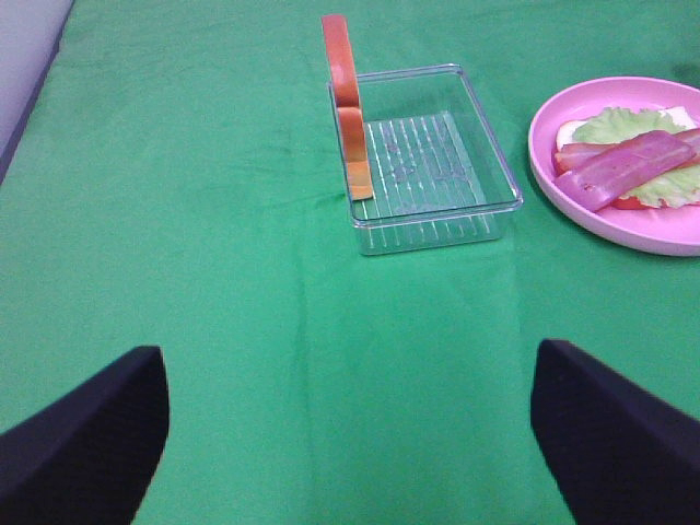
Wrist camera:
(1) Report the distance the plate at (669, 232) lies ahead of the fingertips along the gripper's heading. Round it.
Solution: 31 cm
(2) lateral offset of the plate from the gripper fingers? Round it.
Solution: Right: 26 cm
